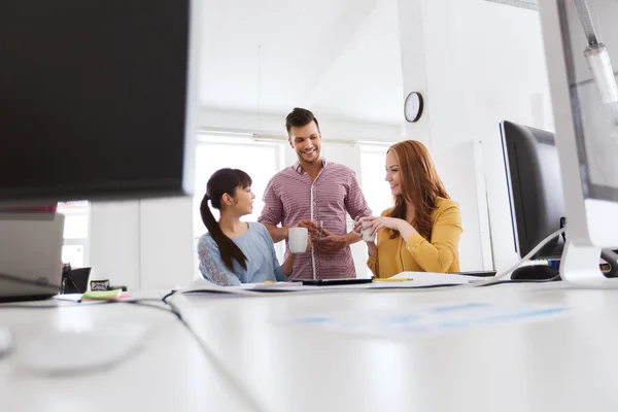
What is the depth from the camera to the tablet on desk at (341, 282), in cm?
90.1
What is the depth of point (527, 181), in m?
0.917
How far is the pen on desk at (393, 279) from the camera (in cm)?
92.9
